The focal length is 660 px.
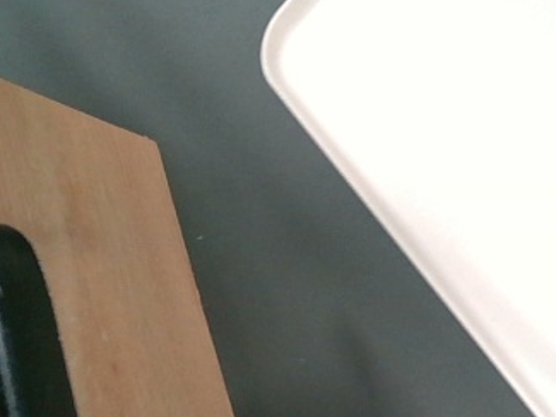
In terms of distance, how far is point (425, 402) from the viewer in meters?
0.35

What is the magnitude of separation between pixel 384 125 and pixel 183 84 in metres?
0.15

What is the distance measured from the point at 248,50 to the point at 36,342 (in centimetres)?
33.6

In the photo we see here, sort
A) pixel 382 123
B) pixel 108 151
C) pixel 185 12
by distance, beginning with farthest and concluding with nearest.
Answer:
pixel 185 12 > pixel 382 123 > pixel 108 151

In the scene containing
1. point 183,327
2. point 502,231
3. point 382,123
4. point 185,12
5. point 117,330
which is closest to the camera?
point 117,330

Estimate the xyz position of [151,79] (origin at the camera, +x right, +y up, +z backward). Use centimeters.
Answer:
(-8.7, 8.9, -48.3)

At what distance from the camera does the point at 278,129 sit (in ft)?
1.39

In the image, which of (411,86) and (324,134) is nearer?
(411,86)

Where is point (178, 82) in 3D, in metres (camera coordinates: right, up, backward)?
(-0.066, 0.085, -0.470)

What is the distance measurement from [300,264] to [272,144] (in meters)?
0.08

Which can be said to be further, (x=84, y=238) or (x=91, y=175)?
(x=91, y=175)

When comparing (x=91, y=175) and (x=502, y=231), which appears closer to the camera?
(x=91, y=175)

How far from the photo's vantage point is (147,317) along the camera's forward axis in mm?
274

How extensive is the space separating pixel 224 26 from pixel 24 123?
0.21m

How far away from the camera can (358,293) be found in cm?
37.8

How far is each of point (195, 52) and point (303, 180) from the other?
0.414ft

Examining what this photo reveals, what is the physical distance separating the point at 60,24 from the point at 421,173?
1.055 ft

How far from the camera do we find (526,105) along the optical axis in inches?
13.45

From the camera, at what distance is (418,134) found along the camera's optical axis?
37.1 centimetres

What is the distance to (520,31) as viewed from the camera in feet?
1.14

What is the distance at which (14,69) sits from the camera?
0.56m

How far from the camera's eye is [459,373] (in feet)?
1.11

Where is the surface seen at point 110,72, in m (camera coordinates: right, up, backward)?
(-0.120, 0.097, -0.505)
